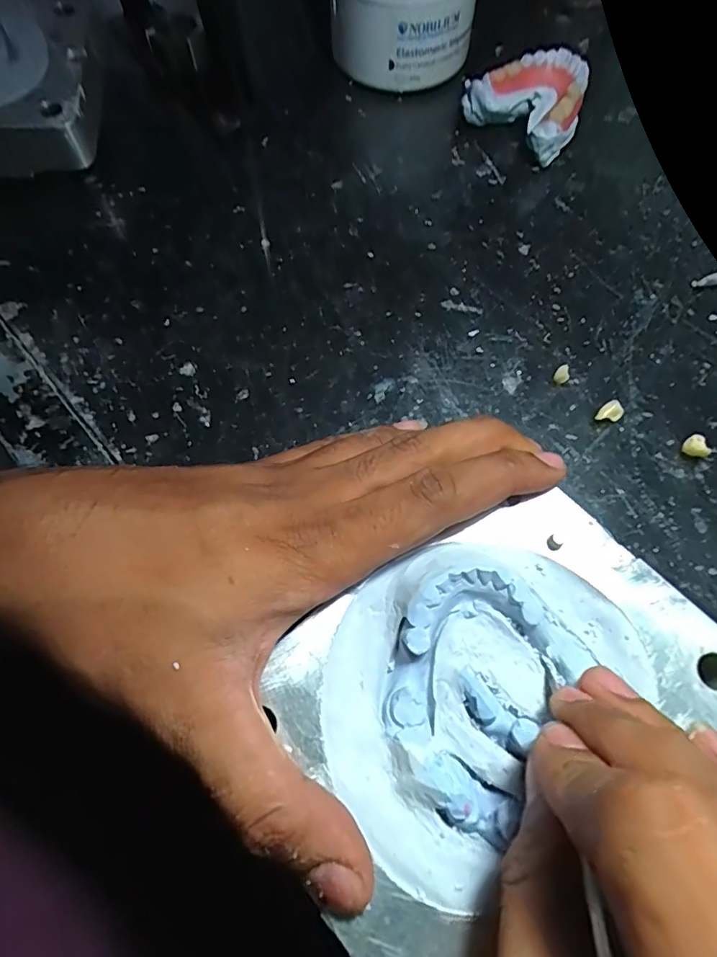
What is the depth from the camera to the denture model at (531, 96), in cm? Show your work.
Edge pixels: (465, 82), (568, 144)
True size parallel to the image plane ~ 6.9 cm
Size in the image = sqrt((568 - 465)**2 + (144 - 82)**2) = 120 px
Focal length ~ 520 px
Distance from the camera = focal length * true size / size in the image = 520 * 6.9 / 120 = 29.9 cm
